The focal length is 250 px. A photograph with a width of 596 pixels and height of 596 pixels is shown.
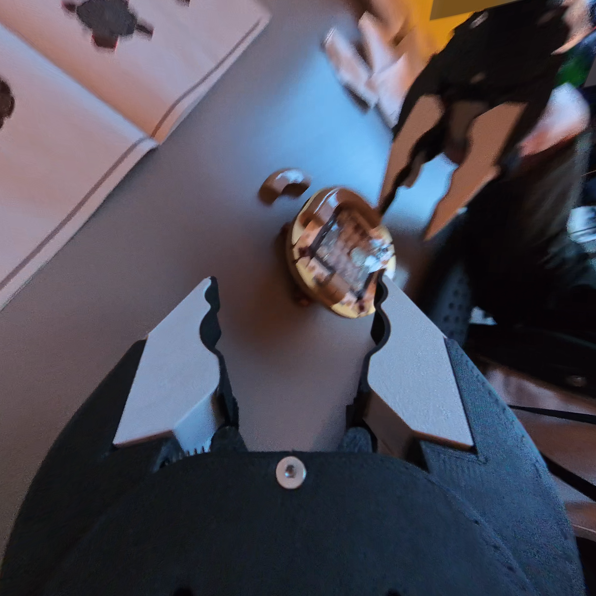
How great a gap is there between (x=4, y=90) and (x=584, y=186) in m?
1.413

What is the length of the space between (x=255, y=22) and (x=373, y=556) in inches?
14.48

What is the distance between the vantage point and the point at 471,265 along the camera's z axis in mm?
356

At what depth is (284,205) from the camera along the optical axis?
0.744ft

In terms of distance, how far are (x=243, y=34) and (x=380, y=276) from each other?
0.876 ft

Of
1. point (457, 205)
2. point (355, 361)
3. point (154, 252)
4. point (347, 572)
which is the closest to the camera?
point (347, 572)

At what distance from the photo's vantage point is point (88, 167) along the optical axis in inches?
5.85

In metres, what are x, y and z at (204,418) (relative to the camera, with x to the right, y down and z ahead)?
(-0.025, 0.033, 0.068)

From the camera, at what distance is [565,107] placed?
21.3cm

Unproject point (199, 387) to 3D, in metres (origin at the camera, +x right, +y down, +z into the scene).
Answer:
(-0.028, 0.026, 0.071)

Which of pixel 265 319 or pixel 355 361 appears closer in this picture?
pixel 265 319

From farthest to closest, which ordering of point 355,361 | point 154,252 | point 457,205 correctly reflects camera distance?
1. point 355,361
2. point 457,205
3. point 154,252

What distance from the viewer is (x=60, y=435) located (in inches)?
2.39

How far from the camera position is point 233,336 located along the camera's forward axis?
0.184m

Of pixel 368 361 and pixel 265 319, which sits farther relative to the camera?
pixel 265 319

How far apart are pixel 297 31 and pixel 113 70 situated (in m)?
0.211

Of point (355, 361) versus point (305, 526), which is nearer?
point (305, 526)

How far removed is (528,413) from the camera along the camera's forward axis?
0.280 m

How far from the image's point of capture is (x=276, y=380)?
0.197 metres

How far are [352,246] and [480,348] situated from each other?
0.305 m

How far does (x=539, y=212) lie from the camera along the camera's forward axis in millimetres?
293

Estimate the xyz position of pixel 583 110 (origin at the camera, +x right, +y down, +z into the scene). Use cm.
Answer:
(26.9, -17.6, 23.6)

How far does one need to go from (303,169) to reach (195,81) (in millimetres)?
107
